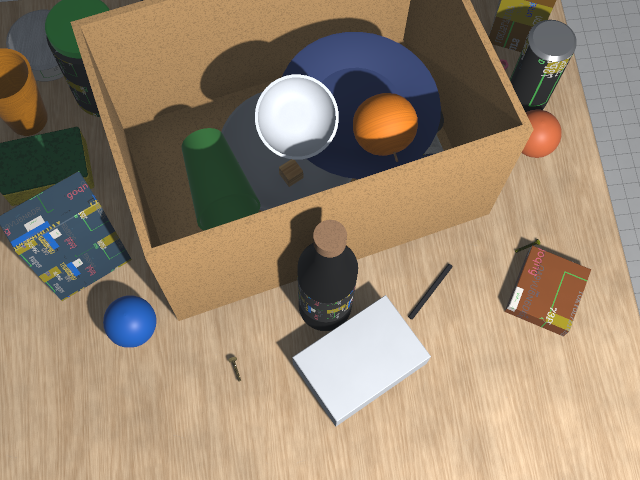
(1) Camera-to-point (94, 402) range?
Solution: 97.3 cm
(2) Give me the range from the camera to the box located at (65, 236).
Solution: 88.2 cm
(3) Check if point (243, 252) is closer to camera than point (401, 312). Answer yes or no.
Solution: yes
(4) From the camera, how far is point (2, 355)?
Solution: 98.9 cm
(5) From the camera, how far is point (163, 37)?
Solution: 94.3 cm
(6) Looking at this photo, what's the depth of point (282, 93)?
Solution: 91.9 cm
(7) What depth would a depth sensor at the camera report for point (38, 116)?
Solution: 105.3 cm
